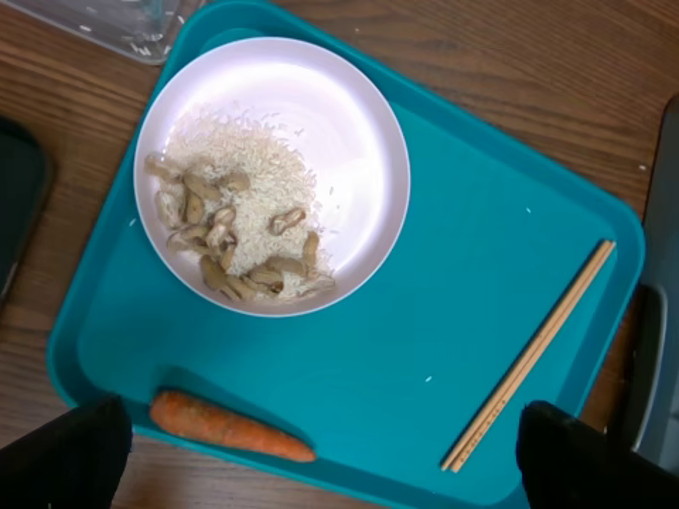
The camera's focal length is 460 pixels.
For the carrot to be centred across the width of the image, it must move to the right.
The way the large white bowl located at <265, 75> must go, vertically in the frame, to land at the carrot is down.
